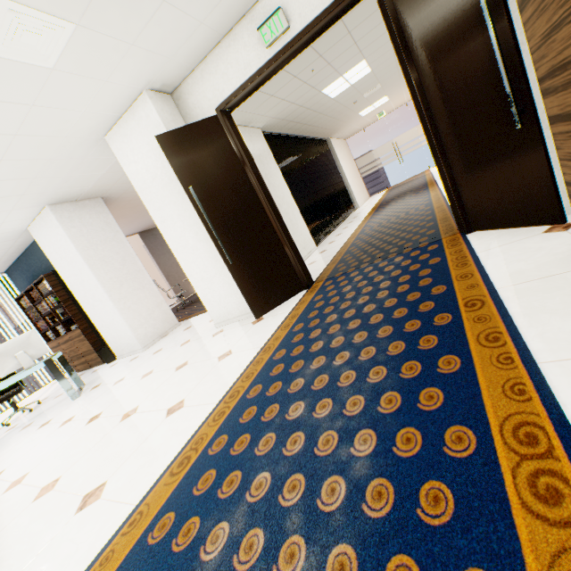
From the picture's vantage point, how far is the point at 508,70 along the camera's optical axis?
1.97 meters

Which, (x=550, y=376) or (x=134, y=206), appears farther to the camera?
(x=134, y=206)

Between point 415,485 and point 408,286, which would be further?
point 408,286

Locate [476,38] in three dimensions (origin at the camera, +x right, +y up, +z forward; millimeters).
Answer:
(1372, 1769, 2047)

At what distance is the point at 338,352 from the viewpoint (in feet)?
6.50

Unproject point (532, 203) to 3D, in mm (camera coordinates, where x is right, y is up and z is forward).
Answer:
(1959, 648, 2268)

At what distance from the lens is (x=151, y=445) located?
6.73 ft

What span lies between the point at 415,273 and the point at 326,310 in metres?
0.89

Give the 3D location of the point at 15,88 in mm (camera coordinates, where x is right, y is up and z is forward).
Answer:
(-2325, 1694, 2459)

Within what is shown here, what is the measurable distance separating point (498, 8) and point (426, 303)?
1.98 meters

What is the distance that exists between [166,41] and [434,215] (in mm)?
3987

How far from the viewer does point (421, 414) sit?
1203mm

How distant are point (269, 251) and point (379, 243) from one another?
5.82 ft

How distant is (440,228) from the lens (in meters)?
3.55

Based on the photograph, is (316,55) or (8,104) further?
(316,55)

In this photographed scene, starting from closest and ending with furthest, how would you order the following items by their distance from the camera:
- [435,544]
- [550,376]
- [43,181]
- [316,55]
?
[435,544]
[550,376]
[43,181]
[316,55]

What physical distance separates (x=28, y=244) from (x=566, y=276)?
8.49 m

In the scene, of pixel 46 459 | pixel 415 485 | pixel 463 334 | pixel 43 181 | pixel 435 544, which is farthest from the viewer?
pixel 43 181

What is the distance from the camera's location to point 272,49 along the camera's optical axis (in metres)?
2.98

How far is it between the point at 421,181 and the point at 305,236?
561 cm

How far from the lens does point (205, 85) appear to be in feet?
11.2

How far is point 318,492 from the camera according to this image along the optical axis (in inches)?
43.4

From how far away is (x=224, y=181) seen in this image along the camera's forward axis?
3.52 m
